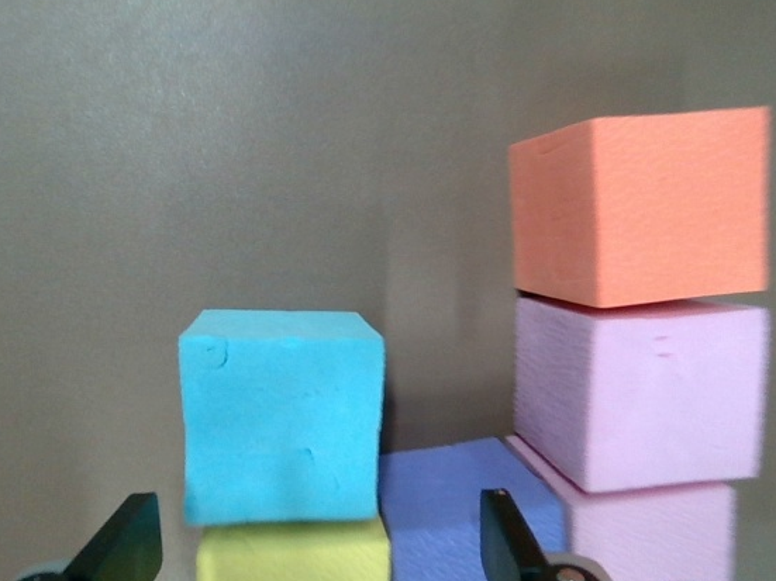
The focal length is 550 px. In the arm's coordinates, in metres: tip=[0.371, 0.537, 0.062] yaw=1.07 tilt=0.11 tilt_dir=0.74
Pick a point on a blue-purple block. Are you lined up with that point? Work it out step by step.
Blue-purple block: pixel (466, 522)
Spot straight below the gripper: (320, 493)
Gap right in the image ≈ 0.048 m
Gap up in the image ≈ -0.017 m
Image right, in the arm's axes = (cos(yaw), sin(yaw)) = (cos(1.07), sin(1.07)) = (0.480, 0.877)
Image up, in the arm's axes = (-sin(yaw), cos(yaw)) = (-0.877, 0.480)
Move = gap right × image right + gap up × image up = 0.048 × (0.480, 0.877) + (-0.017) × (-0.877, 0.480) = (0.038, 0.034) m
Target = tip + move = (0.371, 0.537) + (0.038, 0.034) = (0.409, 0.571) m
Distance to move = √(0.038² + 0.034²) = 0.051 m
Lined up (within 0.02 m)? 0.051 ≥ 0.02, so no
